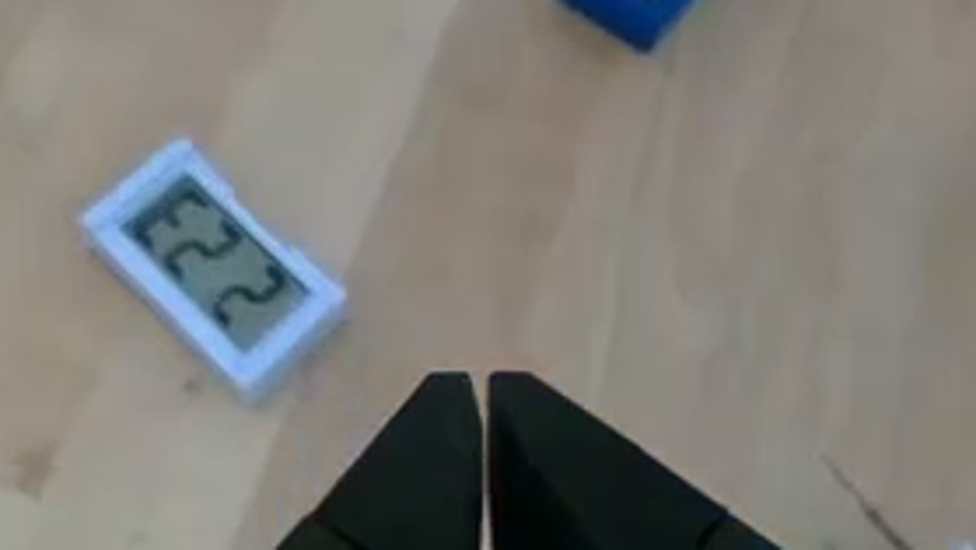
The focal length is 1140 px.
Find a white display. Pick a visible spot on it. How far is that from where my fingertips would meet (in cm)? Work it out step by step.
Where the fingertips would meet: at (474, 409), depth ≈ 11.0 cm
White display: at (232, 285), depth ≈ 27.6 cm
Forward = object depth − fingertip depth = 27.6 − 11.0 = 16.6 cm
Right of the fingertips ≈ -4.3 cm
Down from the fingertips ≈ -0.1 cm
Total distance = √(forward² + right² + down²) = √(16.6² + (-4.3)² + (-0.1)²) = 17.1 cm
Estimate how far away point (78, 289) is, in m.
0.29
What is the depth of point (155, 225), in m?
0.28
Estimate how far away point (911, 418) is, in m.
0.27
